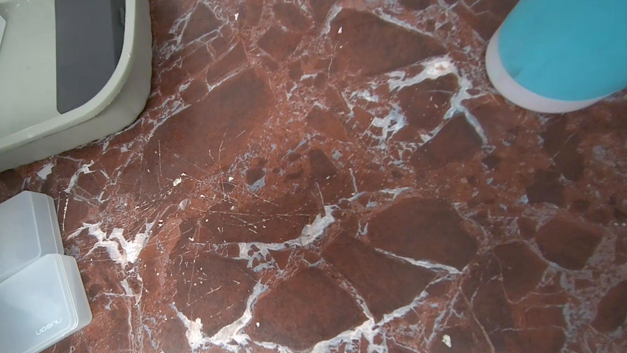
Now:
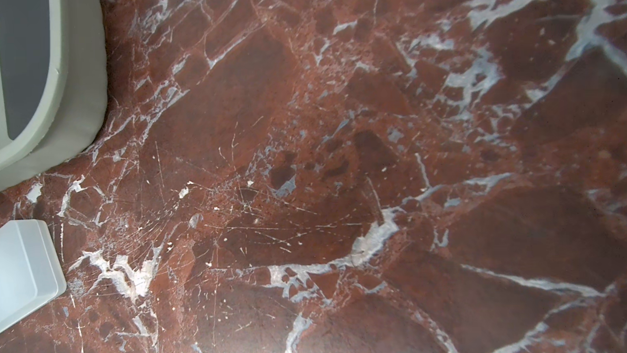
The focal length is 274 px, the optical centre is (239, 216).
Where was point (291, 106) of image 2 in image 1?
[266, 126]
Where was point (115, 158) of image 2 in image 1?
[123, 149]
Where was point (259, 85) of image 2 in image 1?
[244, 108]
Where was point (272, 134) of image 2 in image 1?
[251, 144]
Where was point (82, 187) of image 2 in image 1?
[90, 170]
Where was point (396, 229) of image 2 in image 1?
[333, 220]
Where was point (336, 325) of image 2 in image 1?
[285, 290]
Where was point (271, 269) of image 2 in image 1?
[240, 245]
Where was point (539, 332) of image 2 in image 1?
[422, 298]
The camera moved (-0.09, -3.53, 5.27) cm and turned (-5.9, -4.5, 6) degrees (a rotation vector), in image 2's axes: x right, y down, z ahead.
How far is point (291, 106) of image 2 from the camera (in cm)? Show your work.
Same point in image 1: (266, 126)
Lens distortion: small, but non-square pixels can throw off triangulation
Depth by eye ≈ 18.5 cm
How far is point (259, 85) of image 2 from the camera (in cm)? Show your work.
Same point in image 1: (244, 108)
Lens distortion: small, but non-square pixels can throw off triangulation
Depth by eye ≈ 19.2 cm
